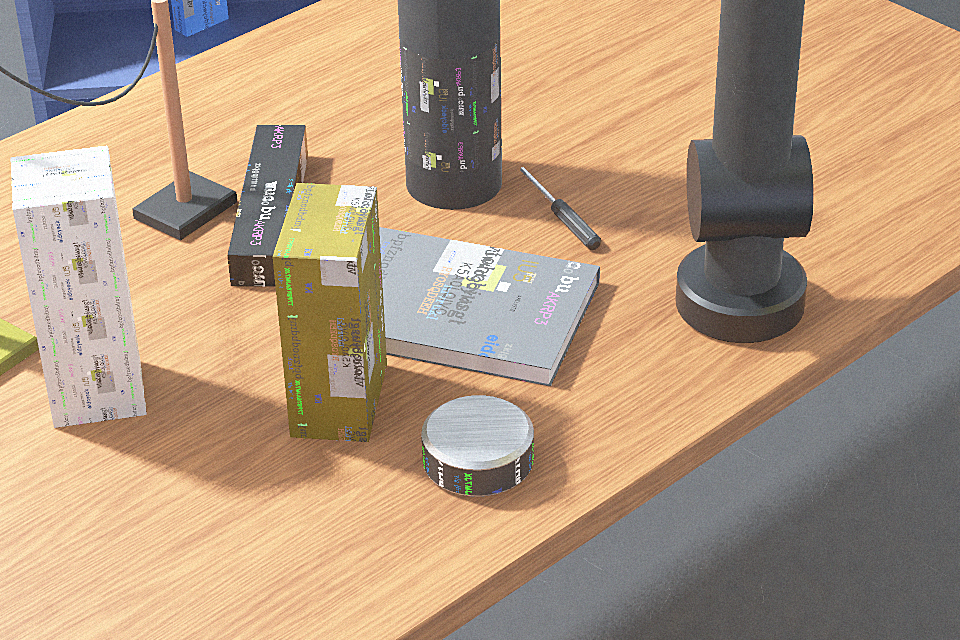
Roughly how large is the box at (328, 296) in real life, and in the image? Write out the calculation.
Real span ~ 19.9 cm
Endpoints: (322, 184), (337, 439)
Apparent span = sqrt((337 - 322)**2 + (439 - 184)**2) = 255 px
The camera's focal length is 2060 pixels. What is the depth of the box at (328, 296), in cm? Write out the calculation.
Depth = focal length * real span / apparent span = 2060 * 19.9 / 255 = 160.8 cm
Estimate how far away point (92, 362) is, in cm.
158.3
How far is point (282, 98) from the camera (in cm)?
200.1
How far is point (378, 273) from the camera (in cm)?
159.6
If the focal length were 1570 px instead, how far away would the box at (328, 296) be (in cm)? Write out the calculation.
Depth = focal length * real span / apparent span = 1570 * 19.9 / 255 = 122.5 cm
